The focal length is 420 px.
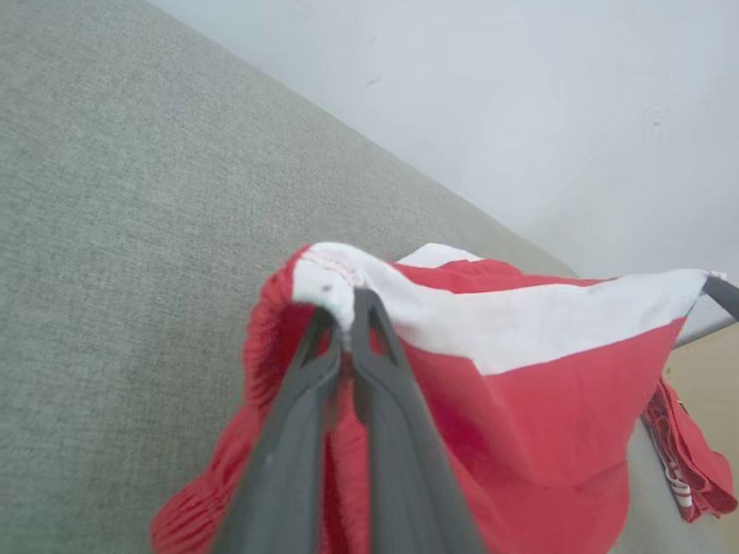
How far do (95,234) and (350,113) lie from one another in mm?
457

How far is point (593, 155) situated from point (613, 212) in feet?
0.525

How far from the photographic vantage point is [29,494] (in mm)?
99

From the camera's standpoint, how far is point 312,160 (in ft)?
0.950

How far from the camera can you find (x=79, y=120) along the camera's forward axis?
6.72 inches

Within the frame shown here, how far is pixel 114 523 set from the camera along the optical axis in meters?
0.109

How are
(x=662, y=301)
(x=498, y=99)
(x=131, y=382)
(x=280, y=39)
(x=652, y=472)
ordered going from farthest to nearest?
1. (x=498, y=99)
2. (x=280, y=39)
3. (x=652, y=472)
4. (x=662, y=301)
5. (x=131, y=382)

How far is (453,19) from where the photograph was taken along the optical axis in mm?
489

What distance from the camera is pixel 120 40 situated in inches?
8.76

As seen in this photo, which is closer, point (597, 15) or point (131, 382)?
point (131, 382)

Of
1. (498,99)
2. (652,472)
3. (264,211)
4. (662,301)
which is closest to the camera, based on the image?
(264,211)

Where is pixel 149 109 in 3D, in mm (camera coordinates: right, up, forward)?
(-111, 85, 205)

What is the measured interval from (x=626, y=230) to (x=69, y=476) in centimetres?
93.6

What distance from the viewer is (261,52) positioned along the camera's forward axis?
0.476 meters

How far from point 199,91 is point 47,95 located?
0.301 feet

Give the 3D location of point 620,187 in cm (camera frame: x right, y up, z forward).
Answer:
(42.8, 15.3, 73.7)

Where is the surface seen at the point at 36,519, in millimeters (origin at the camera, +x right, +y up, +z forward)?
(-87, -64, 98)

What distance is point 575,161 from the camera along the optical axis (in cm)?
67.7

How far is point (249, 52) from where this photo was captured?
0.474 meters

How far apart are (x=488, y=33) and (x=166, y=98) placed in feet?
1.398

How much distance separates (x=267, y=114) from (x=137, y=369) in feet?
0.691

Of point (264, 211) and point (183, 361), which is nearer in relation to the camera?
point (183, 361)

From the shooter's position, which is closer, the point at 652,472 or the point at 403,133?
the point at 652,472
